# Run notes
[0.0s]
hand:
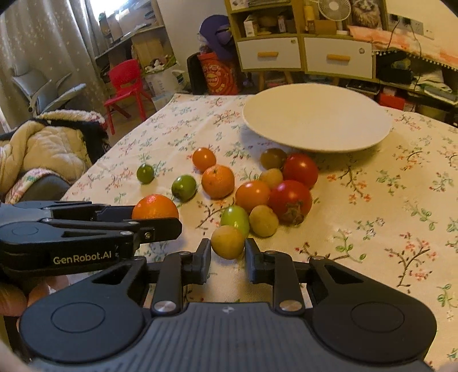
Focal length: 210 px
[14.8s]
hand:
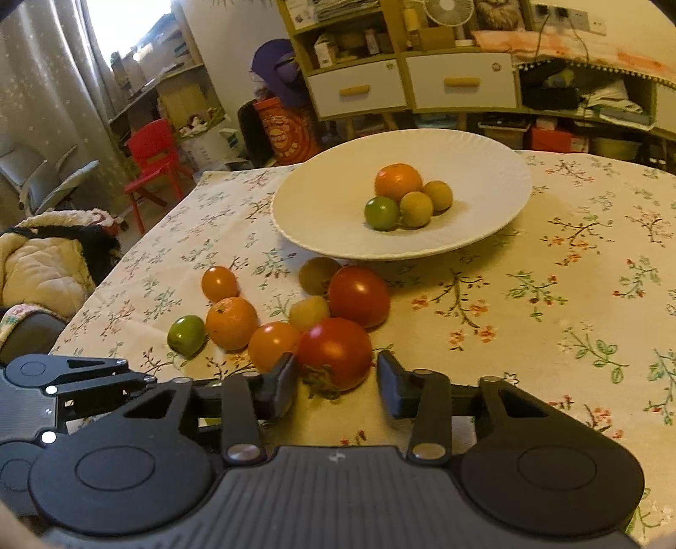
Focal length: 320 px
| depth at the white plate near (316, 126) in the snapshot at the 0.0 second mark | 11.2 in |
